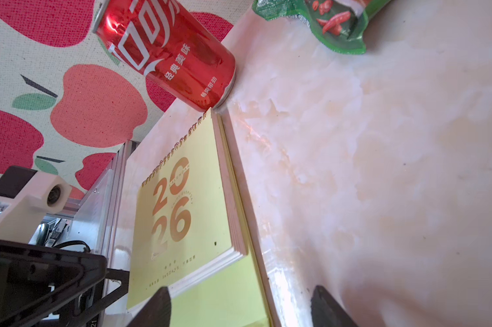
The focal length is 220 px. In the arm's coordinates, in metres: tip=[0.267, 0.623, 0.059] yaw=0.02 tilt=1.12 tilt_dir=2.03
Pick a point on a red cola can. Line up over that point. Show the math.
Red cola can: pixel (146, 28)
Where the gripper would land: (288, 300)
Offset right in the picture ~ -0.048 m
Offset up in the picture ~ 0.169 m
Picture right, in the arm's axes = (cos(yaw), sin(yaw)) = (cos(0.02), sin(0.02)) = (1.000, 0.020)
Picture up, in the arm's axes = (-sin(yaw), cos(yaw)) = (-0.020, 1.000)
Move = offset right * picture right + offset up * picture up = -0.048 * (1.000, 0.020) + 0.169 * (-0.020, 1.000) = (-0.051, 0.168) m
Goal = tip + move = (0.267, 0.623) + (-0.051, 0.168) = (0.216, 0.791) m
Distance to move = sqrt((-0.051)**2 + 0.168**2) = 0.176 m
Lined up before the move (within 0.02 m)? 0.176 >= 0.02, so no
